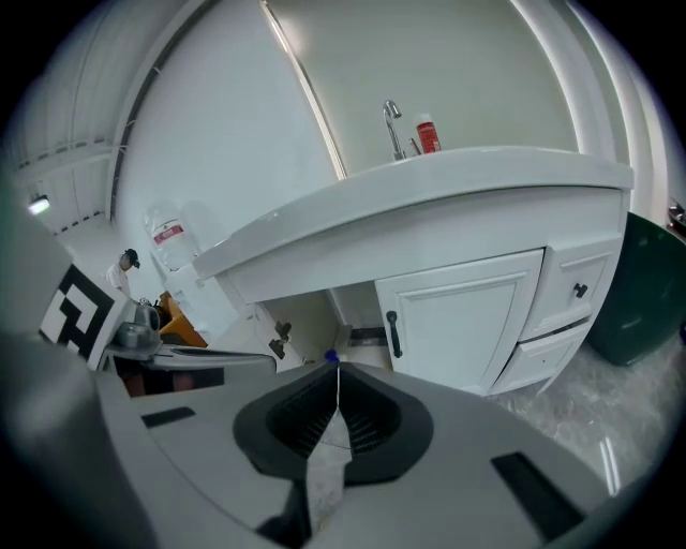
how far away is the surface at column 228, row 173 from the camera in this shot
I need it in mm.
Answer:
approximately 658 millimeters
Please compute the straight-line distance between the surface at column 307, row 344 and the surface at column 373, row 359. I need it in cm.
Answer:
approximately 27.2 centimeters
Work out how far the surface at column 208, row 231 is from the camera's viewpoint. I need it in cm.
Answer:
approximately 84.9 centimeters
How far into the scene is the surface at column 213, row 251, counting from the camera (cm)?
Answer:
approximately 24.1 centimeters
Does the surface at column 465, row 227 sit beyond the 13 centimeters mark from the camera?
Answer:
yes
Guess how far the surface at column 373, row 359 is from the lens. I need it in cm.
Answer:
approximately 59.4 centimeters
